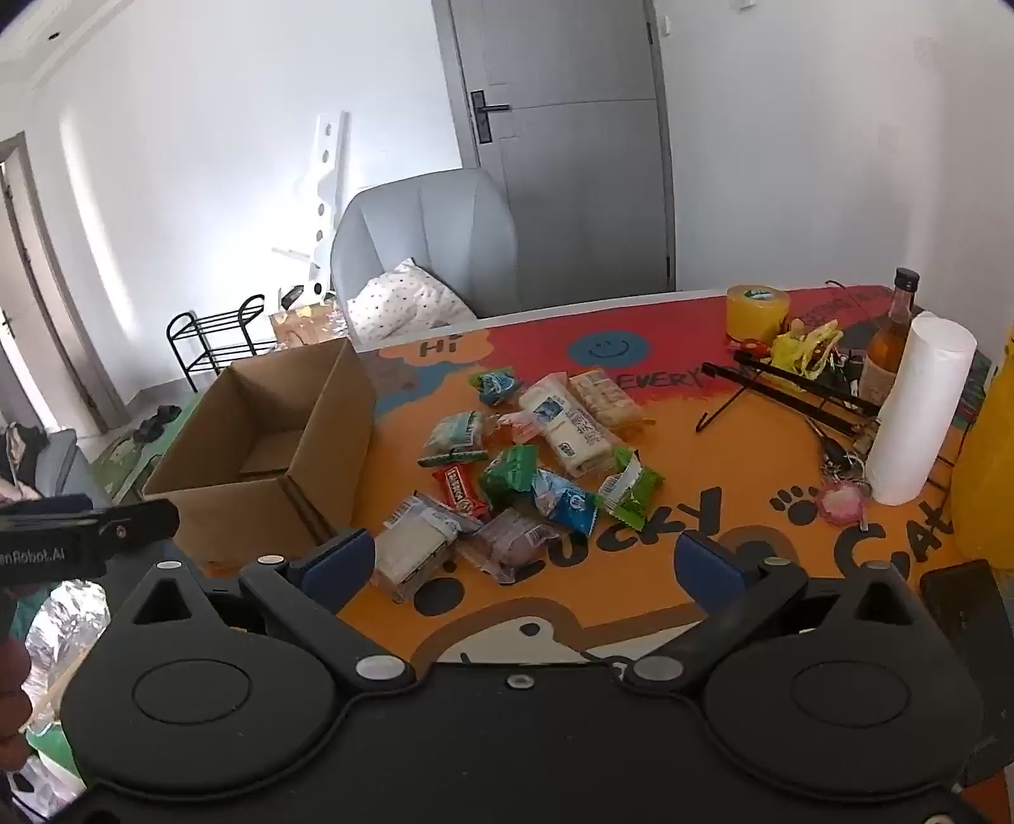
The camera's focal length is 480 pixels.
Q: In relation to the white paper roll, is the cardboard box at (241,504) right or left in the image?
A. right B. left
A: B
Q: is the green snack packet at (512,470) more than 90 mm across
A. Yes B. No
A: B
Q: In relation to the white paper roll, is the green snack packet right or left in the image?
A. left B. right
A: A
